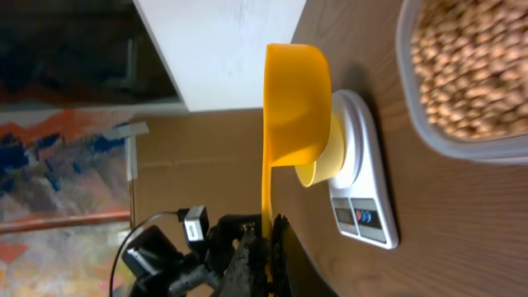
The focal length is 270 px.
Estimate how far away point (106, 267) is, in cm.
105.0
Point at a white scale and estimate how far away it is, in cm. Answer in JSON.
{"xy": [358, 186], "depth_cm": 36.0}
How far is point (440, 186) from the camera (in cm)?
24.9
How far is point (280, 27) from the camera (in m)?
0.64
